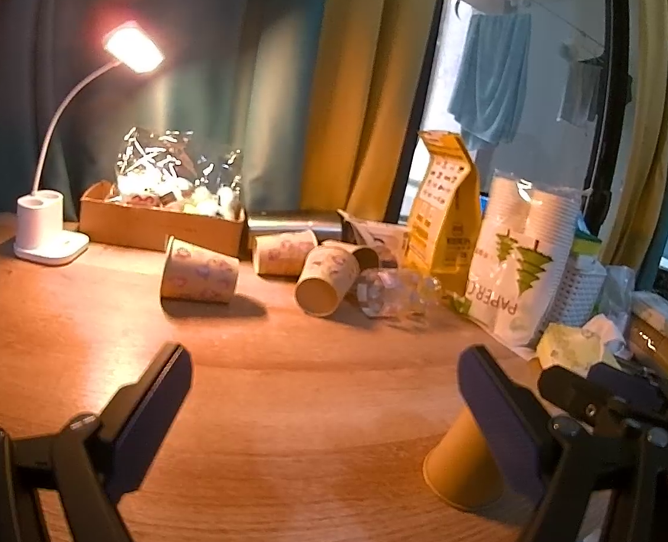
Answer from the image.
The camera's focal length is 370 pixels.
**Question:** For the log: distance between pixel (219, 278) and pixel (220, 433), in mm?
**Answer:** about 193 mm

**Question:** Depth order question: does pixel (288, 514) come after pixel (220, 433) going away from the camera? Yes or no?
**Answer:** no

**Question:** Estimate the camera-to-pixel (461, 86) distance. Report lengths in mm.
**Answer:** about 1610 mm

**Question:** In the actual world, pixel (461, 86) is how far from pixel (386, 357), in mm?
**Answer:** about 1713 mm

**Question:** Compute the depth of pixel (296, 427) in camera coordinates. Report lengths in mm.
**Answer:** about 258 mm

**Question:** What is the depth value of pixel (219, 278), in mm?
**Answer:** about 385 mm

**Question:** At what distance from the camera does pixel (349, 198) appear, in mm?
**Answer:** about 648 mm

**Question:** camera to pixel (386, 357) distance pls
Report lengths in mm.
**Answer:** about 385 mm

